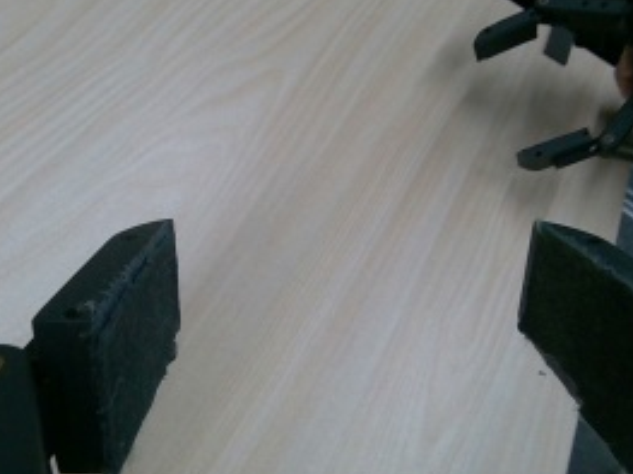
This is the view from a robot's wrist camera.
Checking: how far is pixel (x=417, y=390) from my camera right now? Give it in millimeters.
Looks like 252 mm.
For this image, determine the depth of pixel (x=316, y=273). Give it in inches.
The camera is 10.4 in from pixel (x=316, y=273).
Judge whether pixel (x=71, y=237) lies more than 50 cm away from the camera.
No.
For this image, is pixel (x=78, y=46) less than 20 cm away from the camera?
No.
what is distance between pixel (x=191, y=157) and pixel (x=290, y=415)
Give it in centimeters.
Around 13.8 cm, point to point.
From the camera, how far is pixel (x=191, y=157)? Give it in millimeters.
Close to 272 mm.
